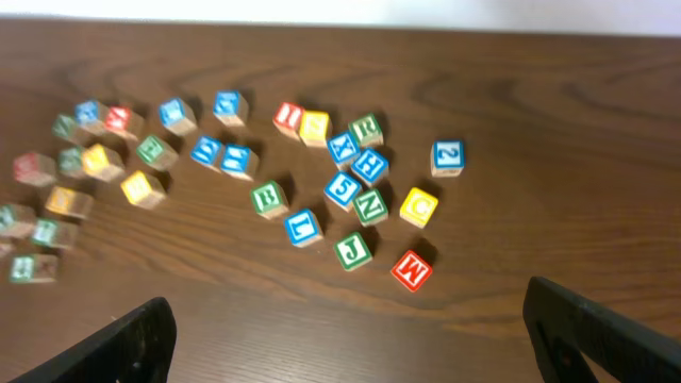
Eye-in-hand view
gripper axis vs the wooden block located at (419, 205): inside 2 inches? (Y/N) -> N
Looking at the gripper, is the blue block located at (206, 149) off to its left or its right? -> I'm going with left.
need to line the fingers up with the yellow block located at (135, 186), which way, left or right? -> left
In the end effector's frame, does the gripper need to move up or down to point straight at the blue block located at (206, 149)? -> Shift down.
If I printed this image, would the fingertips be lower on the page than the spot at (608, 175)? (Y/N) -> Y.
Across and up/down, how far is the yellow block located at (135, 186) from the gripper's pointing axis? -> You'd move 9.6 inches left and 3.8 inches down.
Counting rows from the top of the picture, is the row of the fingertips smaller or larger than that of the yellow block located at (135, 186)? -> The row number is larger for the fingertips.
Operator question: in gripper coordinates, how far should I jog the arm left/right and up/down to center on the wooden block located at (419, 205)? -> Go 3.3 inches right and 3.6 inches down.
